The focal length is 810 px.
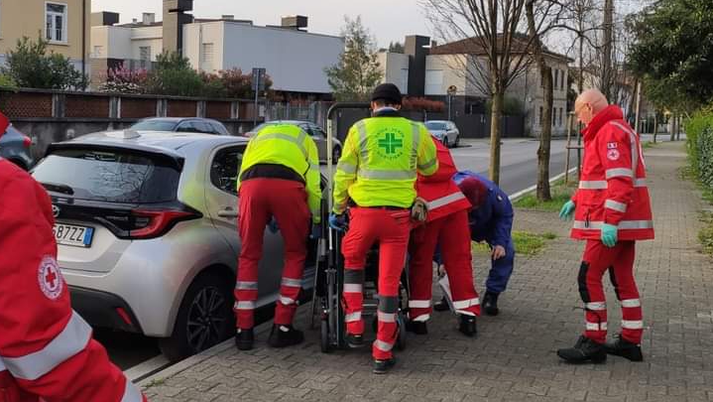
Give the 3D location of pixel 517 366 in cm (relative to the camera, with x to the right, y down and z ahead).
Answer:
(109, 112, 555)

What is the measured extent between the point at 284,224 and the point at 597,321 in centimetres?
228

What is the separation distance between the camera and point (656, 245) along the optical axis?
37.5ft

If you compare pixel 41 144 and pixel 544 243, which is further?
pixel 41 144

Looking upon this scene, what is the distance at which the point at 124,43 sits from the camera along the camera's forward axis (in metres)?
62.2

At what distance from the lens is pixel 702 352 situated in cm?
600

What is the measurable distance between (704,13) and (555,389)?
16953mm

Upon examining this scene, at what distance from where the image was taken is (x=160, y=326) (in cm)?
537

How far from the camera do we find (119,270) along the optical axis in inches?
208

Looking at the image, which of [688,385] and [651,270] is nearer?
[688,385]

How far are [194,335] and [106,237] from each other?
3.18 feet

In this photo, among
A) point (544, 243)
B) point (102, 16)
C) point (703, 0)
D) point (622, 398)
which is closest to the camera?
point (622, 398)

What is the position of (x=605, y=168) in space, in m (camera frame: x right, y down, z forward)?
(1.71, -0.23, 5.56)

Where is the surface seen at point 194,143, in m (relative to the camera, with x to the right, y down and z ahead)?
(-1.22, -0.44, 6.12)

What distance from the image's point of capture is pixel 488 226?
7.10m

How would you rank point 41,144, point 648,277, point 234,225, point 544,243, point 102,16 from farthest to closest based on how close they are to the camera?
point 102,16 > point 41,144 > point 544,243 > point 648,277 > point 234,225

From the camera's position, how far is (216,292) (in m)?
5.96

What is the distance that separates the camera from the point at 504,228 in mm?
7048

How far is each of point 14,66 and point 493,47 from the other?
64.4 ft

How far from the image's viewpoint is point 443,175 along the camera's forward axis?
244 inches

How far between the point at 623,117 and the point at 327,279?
2.42 metres

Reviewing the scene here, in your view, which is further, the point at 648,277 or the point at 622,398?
the point at 648,277

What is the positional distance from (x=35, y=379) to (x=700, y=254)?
1028 cm
